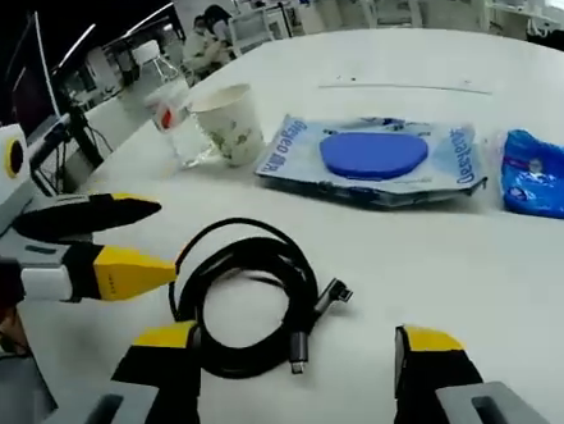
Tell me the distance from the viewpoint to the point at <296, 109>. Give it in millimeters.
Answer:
The point at <296, 109> sits about 388mm away.
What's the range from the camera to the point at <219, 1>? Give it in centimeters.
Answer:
It's about 440cm away.
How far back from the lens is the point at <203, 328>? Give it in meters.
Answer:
Close to 0.17m.
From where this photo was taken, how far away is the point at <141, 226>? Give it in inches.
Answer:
It's 12in away.
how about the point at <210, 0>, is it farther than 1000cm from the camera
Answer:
No.
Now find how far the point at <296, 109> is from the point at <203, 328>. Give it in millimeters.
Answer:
Approximately 329mm.
